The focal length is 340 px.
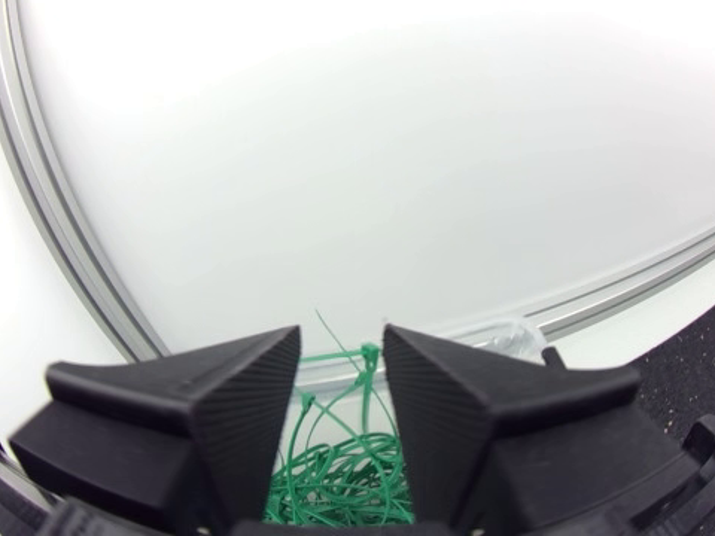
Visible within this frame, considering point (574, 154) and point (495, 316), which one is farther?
point (495, 316)

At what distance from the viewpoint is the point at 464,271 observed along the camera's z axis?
35.7 cm

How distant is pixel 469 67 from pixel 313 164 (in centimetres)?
16.0

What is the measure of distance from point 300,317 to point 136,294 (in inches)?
7.94

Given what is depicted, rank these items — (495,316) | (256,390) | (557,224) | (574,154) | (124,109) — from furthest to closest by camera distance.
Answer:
(495,316) → (557,224) → (574,154) → (124,109) → (256,390)

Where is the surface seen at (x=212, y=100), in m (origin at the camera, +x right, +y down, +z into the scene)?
(-0.119, -0.137, 0.234)

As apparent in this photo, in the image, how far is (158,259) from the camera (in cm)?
31.8

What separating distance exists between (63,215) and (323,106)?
27.5 centimetres

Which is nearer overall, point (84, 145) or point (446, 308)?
point (84, 145)

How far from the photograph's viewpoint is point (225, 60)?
0.709 feet

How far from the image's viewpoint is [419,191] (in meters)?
0.299

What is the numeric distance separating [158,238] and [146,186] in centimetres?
5.8

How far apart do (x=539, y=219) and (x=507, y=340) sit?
0.142m

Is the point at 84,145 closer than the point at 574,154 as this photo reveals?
Yes

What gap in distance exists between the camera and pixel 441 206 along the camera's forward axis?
309mm

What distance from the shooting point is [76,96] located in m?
0.205

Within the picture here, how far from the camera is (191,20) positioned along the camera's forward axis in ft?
0.625

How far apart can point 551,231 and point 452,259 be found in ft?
0.411

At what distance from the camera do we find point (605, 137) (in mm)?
274

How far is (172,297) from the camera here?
0.346 m

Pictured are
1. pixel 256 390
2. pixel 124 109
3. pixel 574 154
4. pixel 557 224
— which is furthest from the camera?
pixel 557 224

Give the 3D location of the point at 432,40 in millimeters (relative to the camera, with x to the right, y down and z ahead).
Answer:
(63, -180, 221)

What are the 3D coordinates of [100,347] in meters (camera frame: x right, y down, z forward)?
(-0.291, 0.098, 0.297)
